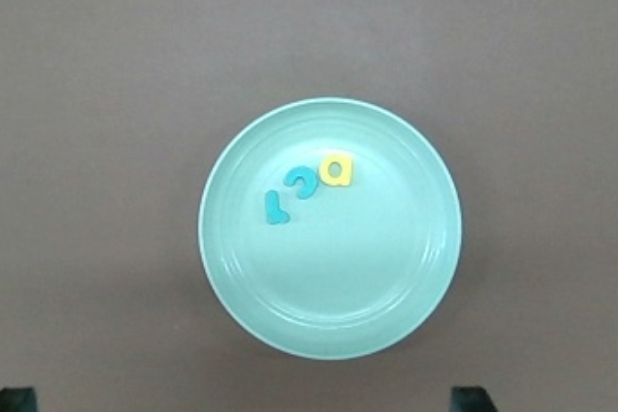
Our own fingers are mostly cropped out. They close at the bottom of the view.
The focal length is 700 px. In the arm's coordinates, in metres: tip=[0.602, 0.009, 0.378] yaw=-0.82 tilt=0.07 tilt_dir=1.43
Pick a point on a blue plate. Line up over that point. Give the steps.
Blue plate: at (330, 207)
Spot straight below the gripper: (298, 200)
Gap right in the picture ≈ 0.024 m
Gap up in the picture ≈ -0.006 m
Picture right, in the arm's axes = (cos(yaw), sin(yaw)) = (cos(-0.82), sin(-0.82)) = (0.682, -0.731)
Picture up, in the arm's axes = (-sin(yaw), cos(yaw)) = (0.731, 0.682)
Move = gap right · picture right + gap up · picture up = 0.024 · (0.682, -0.731) + (-0.006) · (0.731, 0.682) = (0.012, -0.022) m
New position = tip + move = (0.602, 0.009) + (0.012, -0.022) = (0.614, -0.013) m
Distance to move = √(0.012² + (-0.022)²) = 0.025 m
Lined up to begin with (within 0.02 m)? 0.025 ≥ 0.02, so no
